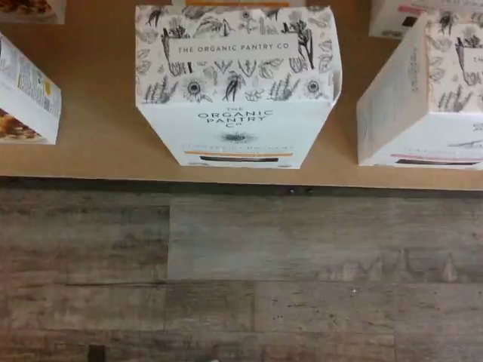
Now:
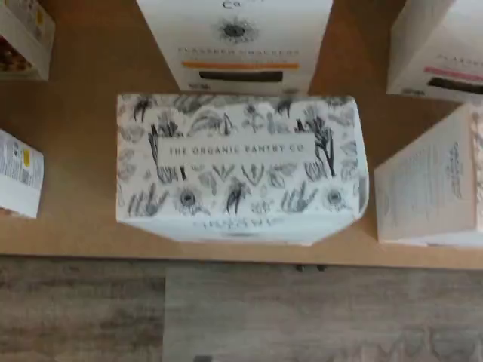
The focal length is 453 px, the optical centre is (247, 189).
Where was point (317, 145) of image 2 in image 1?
[299, 43]
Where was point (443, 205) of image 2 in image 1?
[405, 105]
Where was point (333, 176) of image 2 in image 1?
[312, 69]
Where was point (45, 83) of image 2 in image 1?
[62, 26]
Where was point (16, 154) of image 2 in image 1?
[39, 82]
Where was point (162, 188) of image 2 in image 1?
[173, 80]
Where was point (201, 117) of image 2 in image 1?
[205, 22]
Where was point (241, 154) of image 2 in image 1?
[238, 51]
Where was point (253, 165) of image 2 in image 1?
[247, 60]
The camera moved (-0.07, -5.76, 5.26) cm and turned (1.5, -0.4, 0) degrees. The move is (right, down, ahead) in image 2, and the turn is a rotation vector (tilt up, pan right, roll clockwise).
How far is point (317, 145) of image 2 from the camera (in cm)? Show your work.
Match in image 1: (299, 43)
Lens distortion: small
Corrected for the turn = (299, 43) rotated by (-1.5, 0.4, 0) degrees = (302, 56)
Shift in y = 56 - 145 = -89 px
Pixels from centre = 56 - 189 = -133 px
Depth = (focal length * move down - pixels from centre * move ahead) / shift = (453 * (-5.76) - (-133) * 5.26) / (-89) = (-2609.28 - (-699.58)) / (-89) = -1909.7 / (-89) = 21.5 cm
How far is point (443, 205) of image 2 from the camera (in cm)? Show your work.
Match in image 1: (405, 105)
Lens distortion: small
Corrected for the turn = (405, 105) rotated by (-1.5, 0.4, 0) degrees = (408, 117)
Shift in y = 117 - 205 = -88 px
Pixels from centre = 117 - 189 = -72 px
Depth = (focal length * move down - pixels from centre * move ahead) / shift = (453 * (-5.76) - (-72) * 5.26) / (-88) = (-2609.28 - (-378.72)) / (-88) = -2230.56 / (-88) = 25.3 cm
